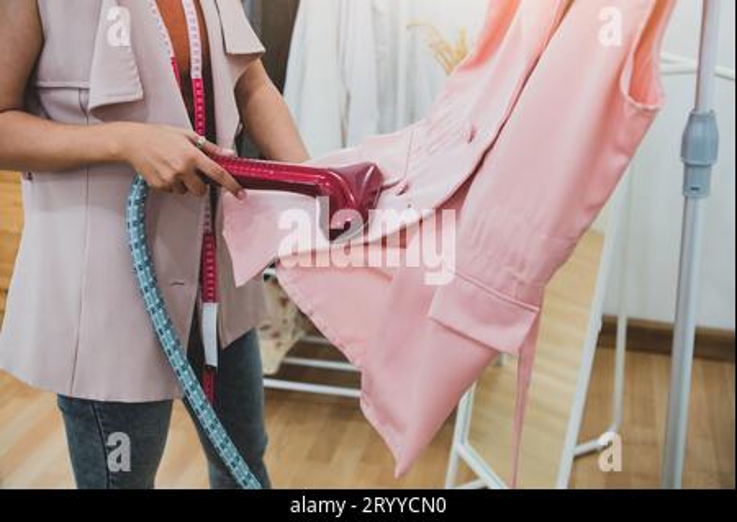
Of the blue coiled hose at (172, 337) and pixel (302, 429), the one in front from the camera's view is the blue coiled hose at (172, 337).
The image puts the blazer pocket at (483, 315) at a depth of 174 cm.
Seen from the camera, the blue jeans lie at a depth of 196 cm.
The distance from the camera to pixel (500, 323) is 175 cm.
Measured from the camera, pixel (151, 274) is 186 cm away.
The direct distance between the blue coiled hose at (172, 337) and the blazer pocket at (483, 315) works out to 44 cm.
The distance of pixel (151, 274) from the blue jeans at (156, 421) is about 23 cm.
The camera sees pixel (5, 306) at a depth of 191 cm.
